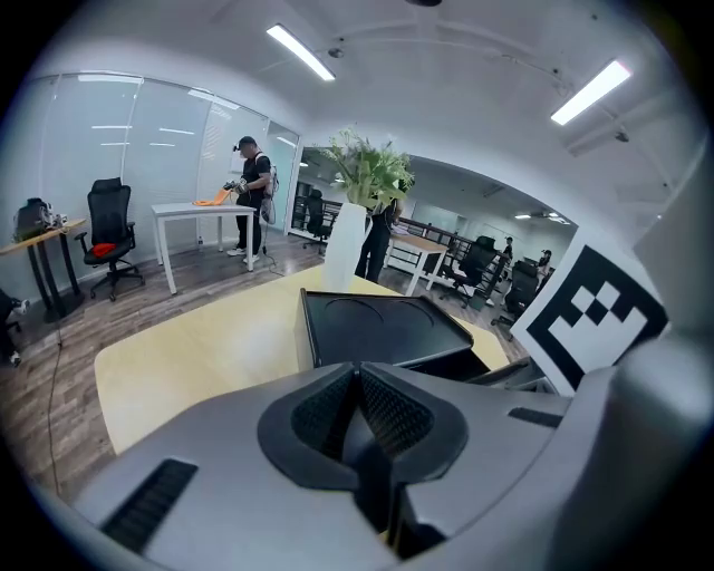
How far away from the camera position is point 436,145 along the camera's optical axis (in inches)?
84.55

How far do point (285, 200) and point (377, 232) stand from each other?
2.781 meters

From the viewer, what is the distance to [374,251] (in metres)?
1.777

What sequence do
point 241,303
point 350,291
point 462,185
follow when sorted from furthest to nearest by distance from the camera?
1. point 462,185
2. point 350,291
3. point 241,303

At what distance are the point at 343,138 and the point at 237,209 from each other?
162.3cm

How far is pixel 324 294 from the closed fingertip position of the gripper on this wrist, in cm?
12.5

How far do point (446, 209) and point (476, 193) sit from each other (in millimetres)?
934

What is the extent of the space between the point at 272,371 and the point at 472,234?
5.222m

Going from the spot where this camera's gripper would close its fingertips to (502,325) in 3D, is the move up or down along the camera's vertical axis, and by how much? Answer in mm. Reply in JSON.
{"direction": "down", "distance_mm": 558}

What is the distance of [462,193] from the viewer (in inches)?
147.29

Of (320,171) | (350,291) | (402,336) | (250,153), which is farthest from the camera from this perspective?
(320,171)

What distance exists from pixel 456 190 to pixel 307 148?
3.843 meters

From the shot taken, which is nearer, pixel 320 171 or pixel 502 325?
pixel 502 325

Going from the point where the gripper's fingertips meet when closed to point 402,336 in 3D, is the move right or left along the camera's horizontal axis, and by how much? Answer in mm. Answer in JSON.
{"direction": "right", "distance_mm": 45}

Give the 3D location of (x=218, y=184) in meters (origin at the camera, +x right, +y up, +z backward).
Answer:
(-2.080, 1.487, -1.905)

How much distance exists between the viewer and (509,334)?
1745 millimetres

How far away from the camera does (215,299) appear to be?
1205mm

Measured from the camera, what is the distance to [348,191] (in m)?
0.274

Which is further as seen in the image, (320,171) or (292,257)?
(320,171)

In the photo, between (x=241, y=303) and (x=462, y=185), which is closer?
(x=241, y=303)

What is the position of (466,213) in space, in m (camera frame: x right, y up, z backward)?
(2.962, 1.863, -3.864)

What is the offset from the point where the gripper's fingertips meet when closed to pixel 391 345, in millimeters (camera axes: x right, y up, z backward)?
(29, -12, -60)

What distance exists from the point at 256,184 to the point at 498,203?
5.326 metres

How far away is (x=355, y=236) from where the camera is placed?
287 millimetres

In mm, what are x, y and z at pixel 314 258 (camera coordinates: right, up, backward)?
(-681, 401, -2665)

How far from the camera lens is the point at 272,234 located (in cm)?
349.9

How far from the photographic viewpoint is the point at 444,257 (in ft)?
8.154
